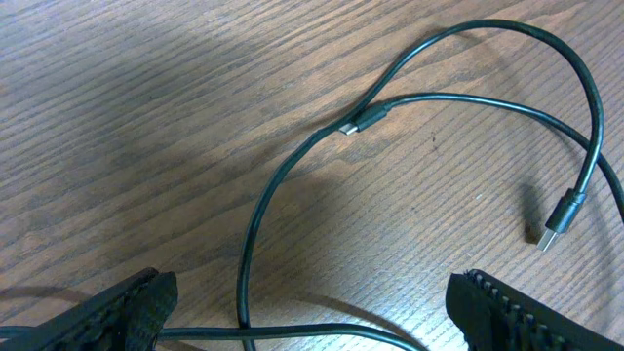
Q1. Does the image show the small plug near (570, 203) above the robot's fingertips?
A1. Yes

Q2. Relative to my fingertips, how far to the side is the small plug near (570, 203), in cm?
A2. Right 13.4 centimetres

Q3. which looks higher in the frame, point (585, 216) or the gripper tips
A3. Point (585, 216)

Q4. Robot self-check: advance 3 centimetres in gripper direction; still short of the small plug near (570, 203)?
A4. Yes

